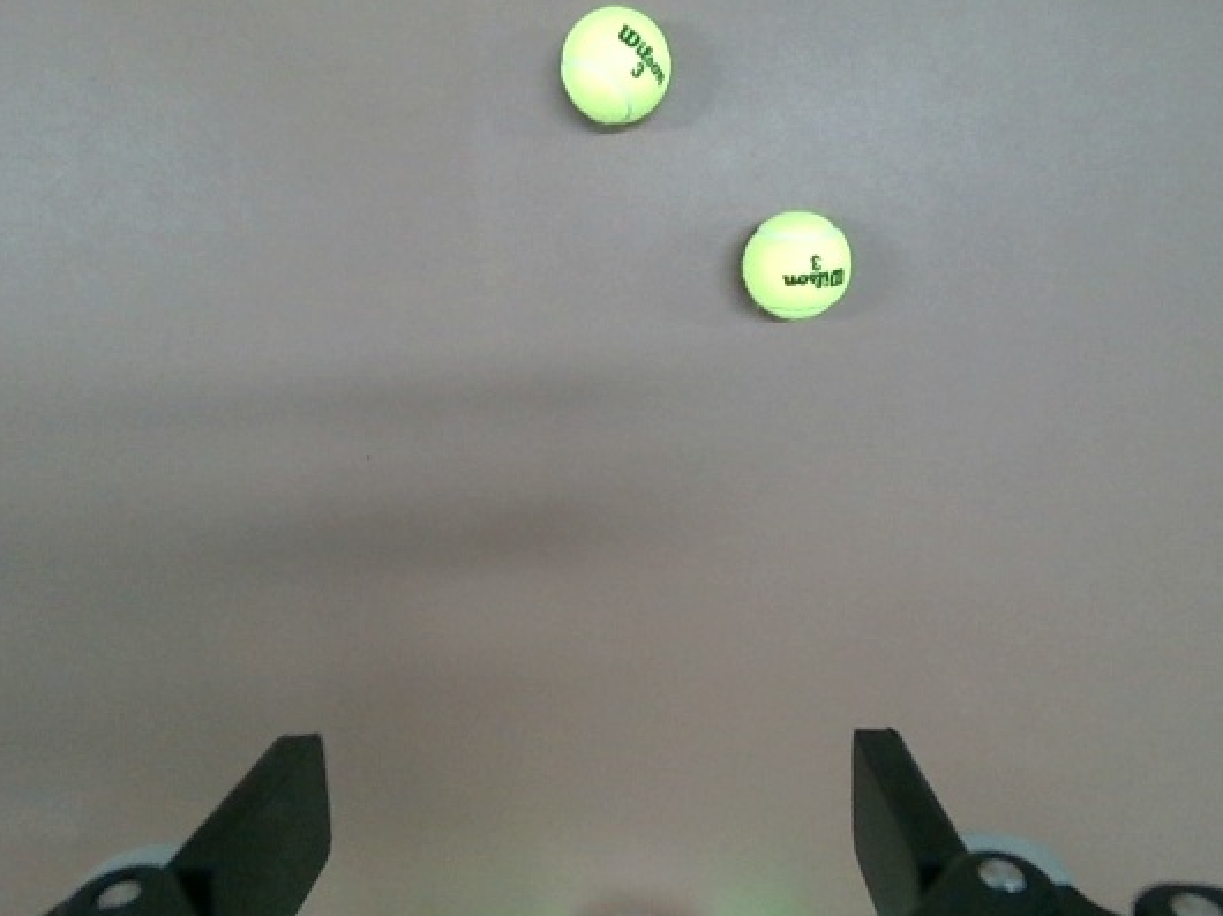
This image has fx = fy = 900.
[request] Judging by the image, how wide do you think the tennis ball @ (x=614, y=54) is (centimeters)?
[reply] ~6.5 cm
